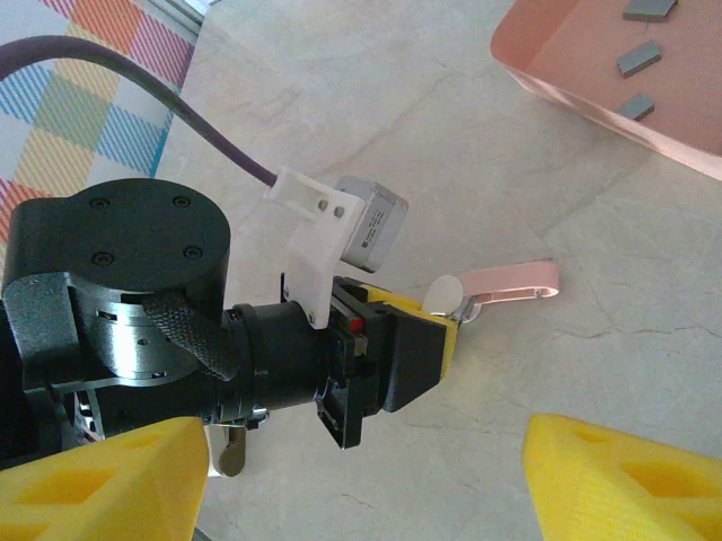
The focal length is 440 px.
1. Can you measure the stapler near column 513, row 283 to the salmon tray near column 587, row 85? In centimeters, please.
That's roughly 14.5 cm.
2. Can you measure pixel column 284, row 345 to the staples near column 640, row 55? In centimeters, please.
That's roughly 27.2 cm.
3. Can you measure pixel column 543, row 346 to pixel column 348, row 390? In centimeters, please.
That's roughly 13.0 cm.
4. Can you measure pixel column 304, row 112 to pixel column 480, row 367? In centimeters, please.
That's roughly 34.3 cm.
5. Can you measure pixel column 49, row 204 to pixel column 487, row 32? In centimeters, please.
That's roughly 34.0 cm.
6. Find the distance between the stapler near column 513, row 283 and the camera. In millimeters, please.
It's roughly 259 mm from the lens.
